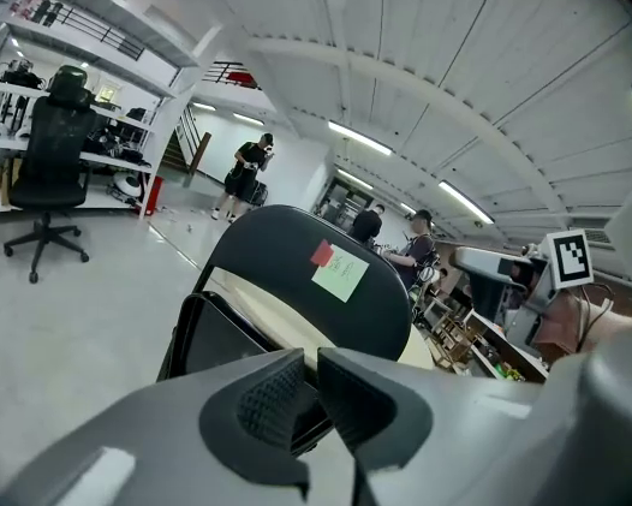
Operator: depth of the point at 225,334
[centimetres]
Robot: 33.8 cm.
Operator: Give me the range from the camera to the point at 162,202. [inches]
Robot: 86.2 in.
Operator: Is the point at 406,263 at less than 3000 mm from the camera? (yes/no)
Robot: Yes.
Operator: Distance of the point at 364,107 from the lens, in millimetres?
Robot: 2458 mm.
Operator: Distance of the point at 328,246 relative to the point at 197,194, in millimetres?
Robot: 3498 mm.
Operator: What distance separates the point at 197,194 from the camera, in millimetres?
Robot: 2861 mm.
